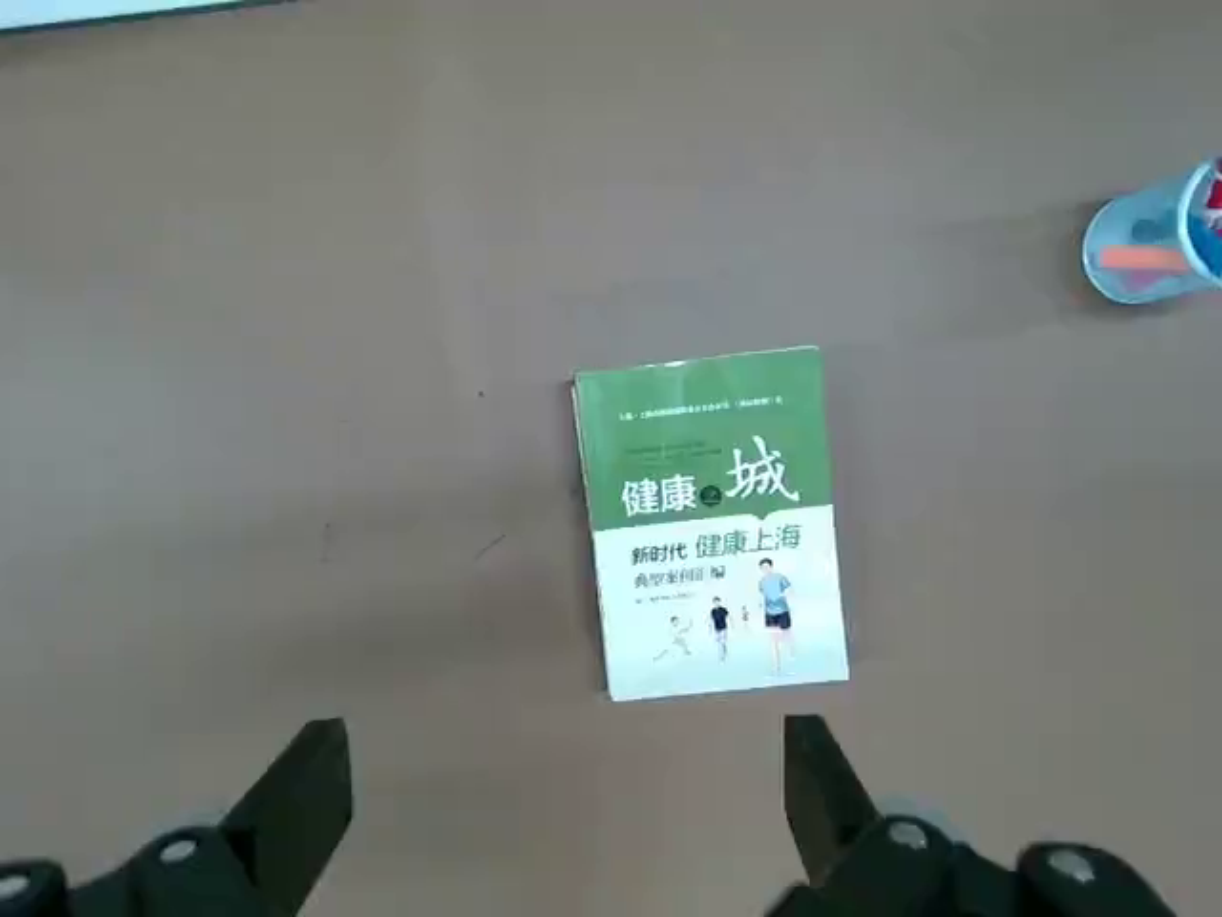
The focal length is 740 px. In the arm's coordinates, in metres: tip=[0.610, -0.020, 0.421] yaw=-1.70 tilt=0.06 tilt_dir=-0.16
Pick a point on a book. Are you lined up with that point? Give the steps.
Book: pixel (707, 463)
Where the gripper would land: (602, 508)
Error right in the image ≈ 0.075 m
Error up in the image ≈ 0.032 m
Image right, in the arm's axes = (cos(yaw), sin(yaw)) = (cos(-1.70), sin(-1.70)) = (-0.129, -0.992)
Image up, in the arm's axes = (-sin(yaw), cos(yaw)) = (0.992, -0.129)
Move = error right * image right + error up * image up = 0.075 * (-0.129, -0.992) + 0.032 * (0.992, -0.129) = (0.022, -0.079) m
Target = tip + move = (0.610, -0.020) + (0.022, -0.079) = (0.632, -0.099) m
Length of the move = sqrt(0.022^2 + (-0.079)^2) = 0.082 m
Lined up (within 0.02 m)? 0.082 >= 0.02, so no
